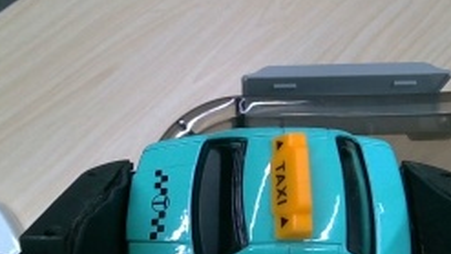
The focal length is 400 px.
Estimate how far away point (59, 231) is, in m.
0.067
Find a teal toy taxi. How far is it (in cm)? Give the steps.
Pixel: (267, 220)
Opposite edges: (128, 219), (408, 219)
Size in the image = 408 - 128 = 280 px
Real size: about 6.1 cm
Depth = focal length * real size / size in the image = 400 * 6.1 / 280 = 8.7 cm
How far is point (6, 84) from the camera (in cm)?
31.1
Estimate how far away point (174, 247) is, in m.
0.083
